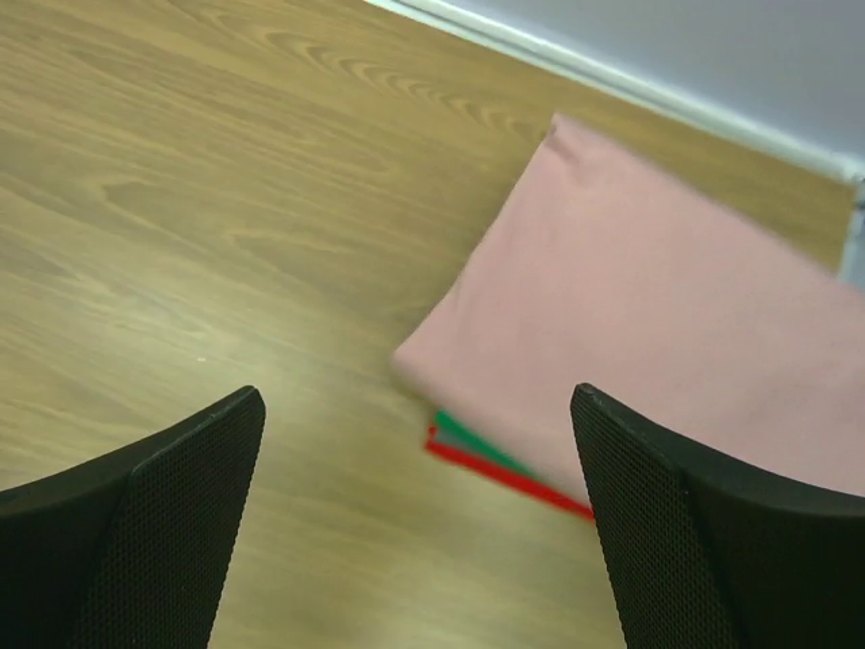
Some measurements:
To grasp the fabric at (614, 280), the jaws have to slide right.
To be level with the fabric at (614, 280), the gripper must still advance 14 centimeters.
